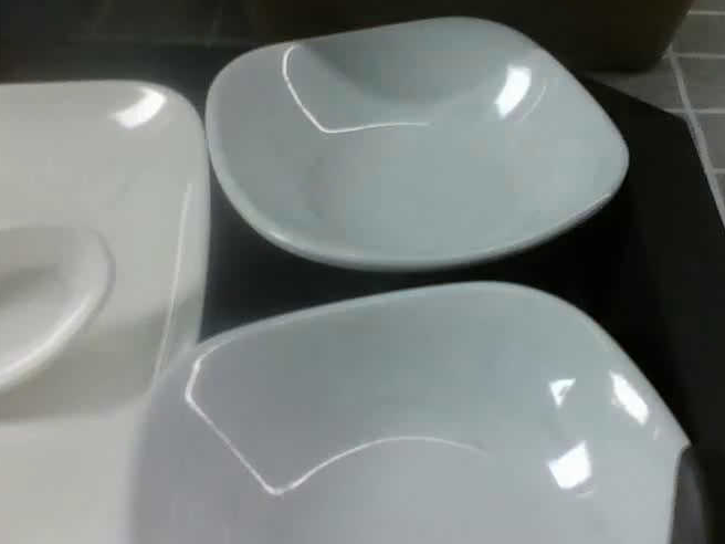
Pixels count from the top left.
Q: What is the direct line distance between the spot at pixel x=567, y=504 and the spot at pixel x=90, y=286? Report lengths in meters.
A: Looks like 0.148 meters.
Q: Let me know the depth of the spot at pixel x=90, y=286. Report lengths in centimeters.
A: Maybe 29.6 centimeters.
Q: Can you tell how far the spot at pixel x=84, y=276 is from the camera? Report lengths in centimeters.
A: 29.9 centimeters.
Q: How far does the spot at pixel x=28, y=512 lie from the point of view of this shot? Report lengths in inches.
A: Roughly 9.8 inches.
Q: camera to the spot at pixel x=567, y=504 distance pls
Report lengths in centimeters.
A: I'd estimate 24.1 centimeters.
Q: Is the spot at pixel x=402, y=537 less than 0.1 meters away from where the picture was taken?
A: Nope
